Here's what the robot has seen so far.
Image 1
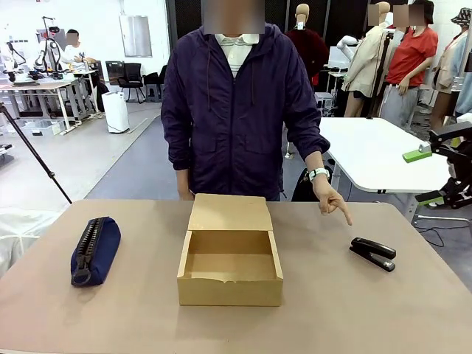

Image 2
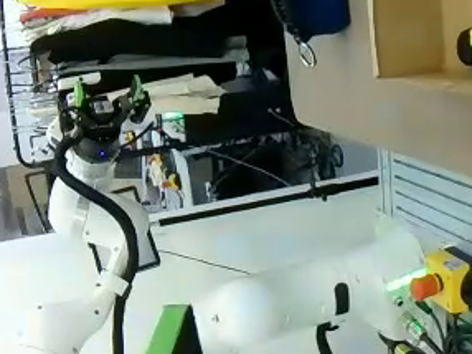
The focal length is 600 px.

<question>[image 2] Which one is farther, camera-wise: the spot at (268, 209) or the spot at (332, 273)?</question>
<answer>The spot at (268, 209), I'd say.</answer>
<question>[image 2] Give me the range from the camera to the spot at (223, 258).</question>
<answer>Looks like 1.23 meters.</answer>
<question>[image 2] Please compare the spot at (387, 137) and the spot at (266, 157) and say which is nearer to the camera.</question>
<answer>The spot at (387, 137), by the look of it.</answer>
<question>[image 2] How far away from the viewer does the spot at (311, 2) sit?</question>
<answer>That's 0.82 meters.</answer>
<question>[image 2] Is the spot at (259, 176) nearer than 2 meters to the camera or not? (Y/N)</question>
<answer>N.</answer>
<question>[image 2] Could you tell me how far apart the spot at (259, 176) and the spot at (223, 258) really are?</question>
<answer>Around 2.29 meters, point to point.</answer>
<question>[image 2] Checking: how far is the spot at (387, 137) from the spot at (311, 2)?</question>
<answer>Around 0.22 meters.</answer>
